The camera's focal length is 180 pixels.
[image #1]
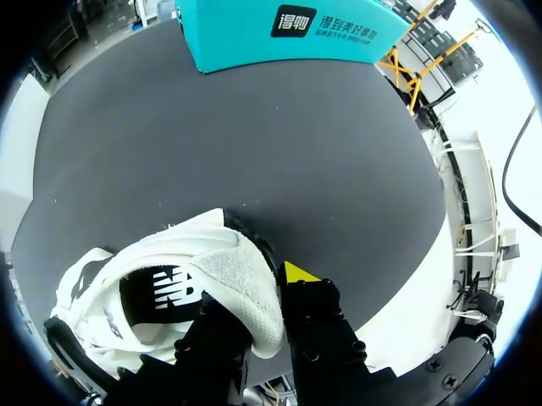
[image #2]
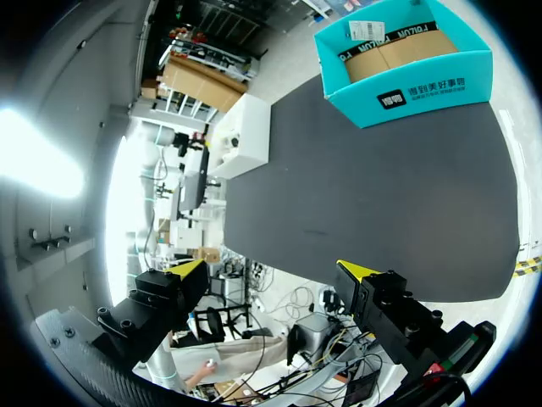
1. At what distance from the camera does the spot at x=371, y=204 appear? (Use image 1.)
roughly 209 mm
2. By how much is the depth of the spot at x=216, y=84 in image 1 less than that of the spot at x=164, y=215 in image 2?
3816 mm
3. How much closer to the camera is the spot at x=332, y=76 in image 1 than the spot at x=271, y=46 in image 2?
2469 mm
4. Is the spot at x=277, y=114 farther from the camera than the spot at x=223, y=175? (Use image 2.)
no
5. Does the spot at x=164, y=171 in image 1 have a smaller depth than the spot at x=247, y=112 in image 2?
yes
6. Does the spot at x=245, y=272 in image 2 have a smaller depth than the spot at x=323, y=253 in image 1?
no
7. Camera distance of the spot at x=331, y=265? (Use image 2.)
roughly 433 mm
